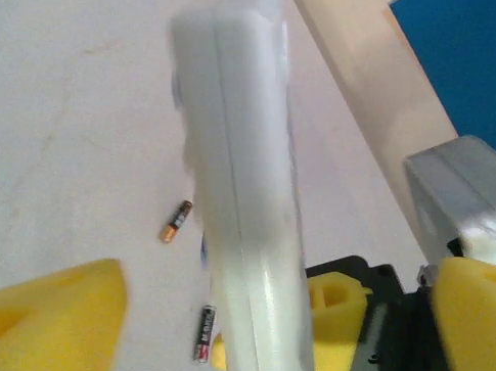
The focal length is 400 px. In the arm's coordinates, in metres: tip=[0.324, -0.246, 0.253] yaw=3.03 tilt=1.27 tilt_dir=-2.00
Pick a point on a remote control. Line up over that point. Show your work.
Remote control: at (243, 191)
Where the gripper would land: left of the image
Gap right in the image: about -0.026 m (as if seen from straight overhead; perspective puts the point's pixel right of the landing spot)
Gap up in the image: about 0.005 m
Image right, in the arm's axes = (cos(yaw), sin(yaw)) = (cos(3.03), sin(3.03)) = (-0.994, 0.111)
Image up, in the arm's axes = (-sin(yaw), cos(yaw)) = (-0.111, -0.994)
Move = gap right * image right + gap up * image up = -0.026 * (-0.994, 0.111) + 0.005 * (-0.111, -0.994) = (0.025, -0.008) m
Target = tip + move = (0.324, -0.246) + (0.025, -0.008) = (0.349, -0.254) m
Distance to move = sqrt(0.025^2 + (-0.008)^2) = 0.026 m
Lined up before moving (within 0.02 m)? 0.026 >= 0.02, so no
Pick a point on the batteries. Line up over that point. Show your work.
Batteries: at (176, 221)
Where the gripper would land: left of the image
Gap right in the image: about 0.098 m
Gap up in the image: about 0.128 m
Image right, in the arm's axes = (cos(yaw), sin(yaw)) = (cos(3.03), sin(3.03)) = (-0.994, 0.111)
Image up, in the arm's axes = (-sin(yaw), cos(yaw)) = (-0.111, -0.994)
Move = gap right * image right + gap up * image up = 0.098 * (-0.994, 0.111) + 0.128 * (-0.111, -0.994) = (-0.112, -0.116) m
Target = tip + move = (0.324, -0.246) + (-0.112, -0.116) = (0.212, -0.362) m
Distance to move = sqrt((-0.112)^2 + (-0.116)^2) = 0.161 m
Lined up before moving (within 0.02 m)? 0.161 >= 0.02, so no
